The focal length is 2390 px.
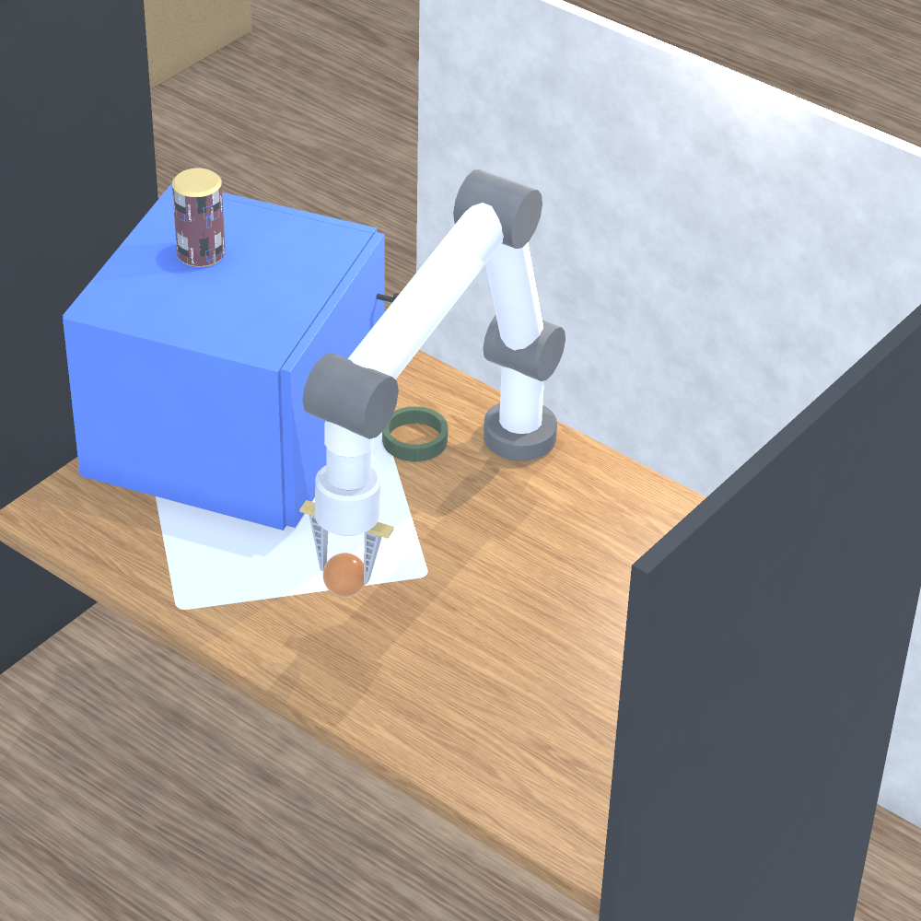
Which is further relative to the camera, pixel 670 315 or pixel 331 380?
pixel 670 315

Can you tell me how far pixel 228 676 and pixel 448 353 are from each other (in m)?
1.040

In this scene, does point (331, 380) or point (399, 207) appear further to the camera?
point (399, 207)

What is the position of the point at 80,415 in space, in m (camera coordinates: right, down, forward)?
(-0.517, -0.061, 3.249)

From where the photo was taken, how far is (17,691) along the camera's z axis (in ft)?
13.081

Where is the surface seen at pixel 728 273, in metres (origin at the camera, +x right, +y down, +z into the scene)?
(0.387, -0.271, 3.451)

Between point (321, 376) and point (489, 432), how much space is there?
56.4 cm

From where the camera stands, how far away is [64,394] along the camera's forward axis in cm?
383.0

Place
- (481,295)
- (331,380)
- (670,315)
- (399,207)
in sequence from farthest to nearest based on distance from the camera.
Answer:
(399,207) → (481,295) → (670,315) → (331,380)

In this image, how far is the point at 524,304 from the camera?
3178 millimetres

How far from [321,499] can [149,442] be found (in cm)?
39.5

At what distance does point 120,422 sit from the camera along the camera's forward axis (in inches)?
127.14

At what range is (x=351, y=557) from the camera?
303.2 cm

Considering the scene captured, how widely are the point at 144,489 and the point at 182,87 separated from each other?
2.324 m

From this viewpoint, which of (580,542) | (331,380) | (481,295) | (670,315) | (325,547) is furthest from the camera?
(481,295)

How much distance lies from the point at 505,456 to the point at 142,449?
510 millimetres

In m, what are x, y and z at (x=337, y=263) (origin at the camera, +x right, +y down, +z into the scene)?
(-0.167, -0.268, 3.252)

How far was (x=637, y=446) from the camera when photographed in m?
3.767

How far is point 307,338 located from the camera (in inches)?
123.03

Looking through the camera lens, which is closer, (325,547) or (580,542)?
(325,547)

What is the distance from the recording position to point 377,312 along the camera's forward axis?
11.038ft

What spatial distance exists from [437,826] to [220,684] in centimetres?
47.7

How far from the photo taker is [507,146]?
3609 mm
